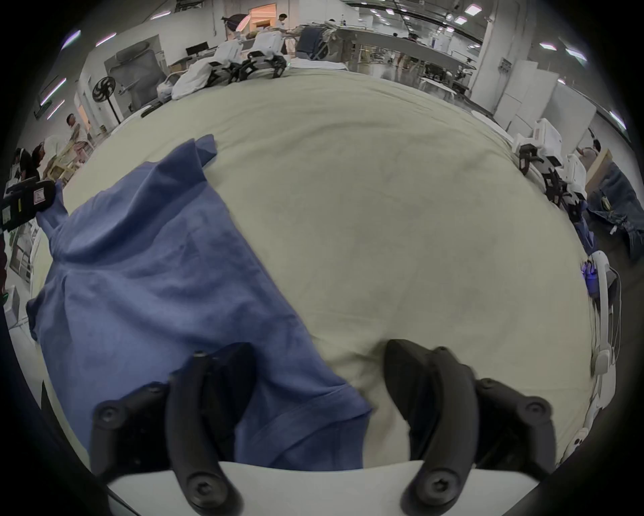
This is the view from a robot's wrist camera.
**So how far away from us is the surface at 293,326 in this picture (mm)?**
99 mm

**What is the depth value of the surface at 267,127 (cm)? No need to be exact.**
20 cm

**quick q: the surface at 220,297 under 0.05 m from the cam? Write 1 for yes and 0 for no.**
0

